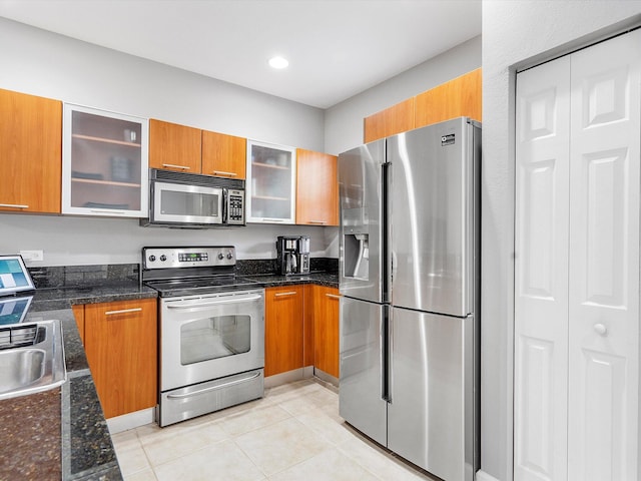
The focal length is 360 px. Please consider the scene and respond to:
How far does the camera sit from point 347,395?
2.42 meters

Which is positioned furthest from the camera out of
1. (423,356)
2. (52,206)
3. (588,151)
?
(52,206)

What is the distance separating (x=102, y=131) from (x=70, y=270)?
102 centimetres

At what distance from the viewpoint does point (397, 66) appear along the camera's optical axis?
3.04 meters

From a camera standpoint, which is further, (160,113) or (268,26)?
(160,113)

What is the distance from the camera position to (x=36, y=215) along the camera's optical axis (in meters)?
2.50

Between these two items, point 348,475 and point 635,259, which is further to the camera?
point 348,475

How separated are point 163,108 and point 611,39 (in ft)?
9.70

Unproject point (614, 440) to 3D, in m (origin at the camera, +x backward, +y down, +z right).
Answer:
(-1.41, 0.78, 1.15)

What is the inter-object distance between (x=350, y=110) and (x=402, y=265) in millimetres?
2284

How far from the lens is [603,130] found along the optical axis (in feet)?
4.74

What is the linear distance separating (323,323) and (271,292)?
20.3 inches

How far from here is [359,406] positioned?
7.63 feet

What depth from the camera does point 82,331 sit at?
2148 mm

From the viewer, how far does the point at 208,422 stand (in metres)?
2.49

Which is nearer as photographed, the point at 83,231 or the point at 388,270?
the point at 388,270

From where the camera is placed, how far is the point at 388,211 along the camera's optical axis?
83.6 inches

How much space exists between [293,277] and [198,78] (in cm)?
197

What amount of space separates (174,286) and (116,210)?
67 cm

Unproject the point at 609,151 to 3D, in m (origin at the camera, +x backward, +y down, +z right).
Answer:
(-1.43, -0.35, 1.15)

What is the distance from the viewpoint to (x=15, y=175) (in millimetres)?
2172

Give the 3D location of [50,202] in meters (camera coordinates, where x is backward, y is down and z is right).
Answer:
(-2.28, -0.24, -1.71)

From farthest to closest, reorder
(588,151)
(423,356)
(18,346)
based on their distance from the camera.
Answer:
(423,356) → (588,151) → (18,346)
